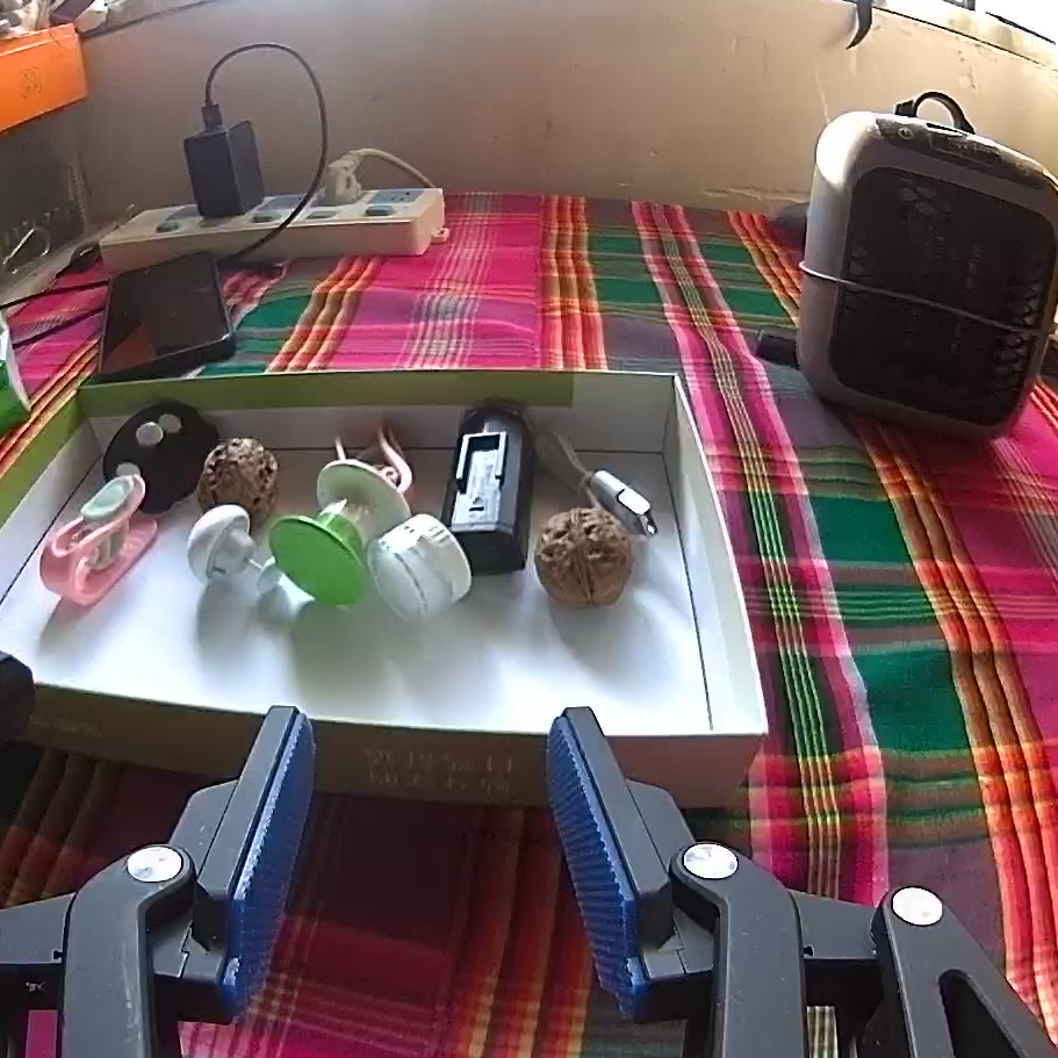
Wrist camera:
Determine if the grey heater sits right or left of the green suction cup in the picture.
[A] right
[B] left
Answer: [A] right
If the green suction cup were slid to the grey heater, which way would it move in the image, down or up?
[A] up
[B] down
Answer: [A] up
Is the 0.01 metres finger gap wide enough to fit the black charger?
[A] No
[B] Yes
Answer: [A] No
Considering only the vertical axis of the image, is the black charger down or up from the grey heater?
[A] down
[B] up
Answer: [A] down
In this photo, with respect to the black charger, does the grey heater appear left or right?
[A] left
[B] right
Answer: [B] right
